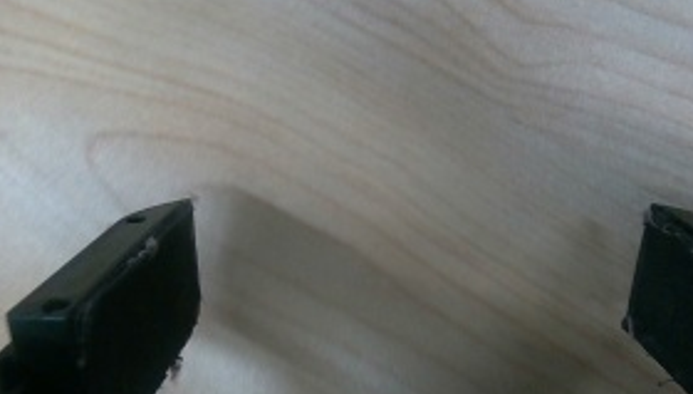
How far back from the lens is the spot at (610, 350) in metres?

0.10

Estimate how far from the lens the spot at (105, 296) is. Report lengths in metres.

0.06

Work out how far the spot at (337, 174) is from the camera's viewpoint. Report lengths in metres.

0.11

